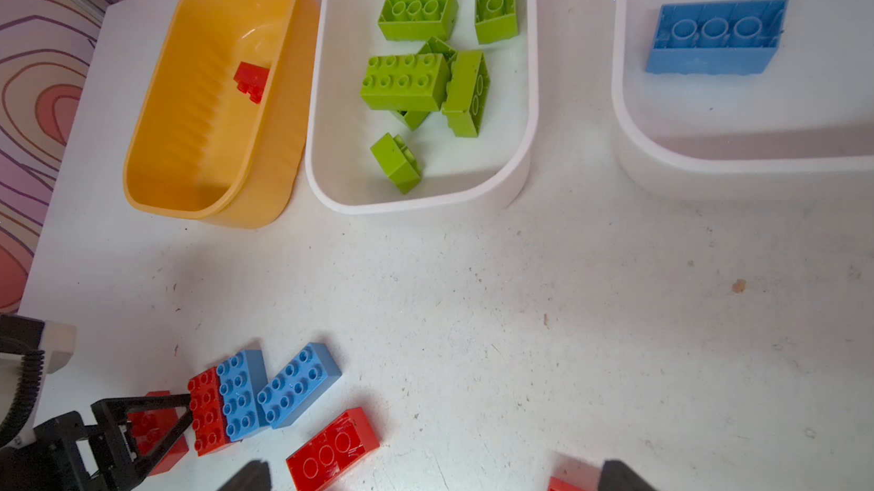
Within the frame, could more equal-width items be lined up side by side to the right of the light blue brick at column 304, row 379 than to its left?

yes

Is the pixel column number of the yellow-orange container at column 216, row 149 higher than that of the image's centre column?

no

